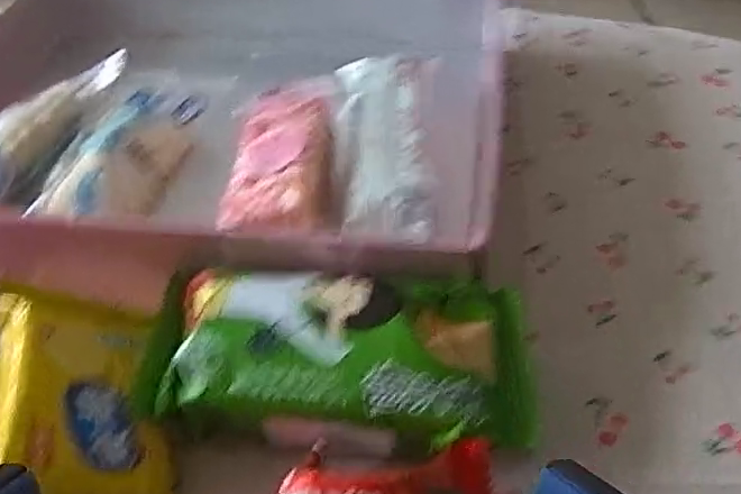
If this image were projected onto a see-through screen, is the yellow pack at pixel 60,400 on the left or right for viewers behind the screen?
right
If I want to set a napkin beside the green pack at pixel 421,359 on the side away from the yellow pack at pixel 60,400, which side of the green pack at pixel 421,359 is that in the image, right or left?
right
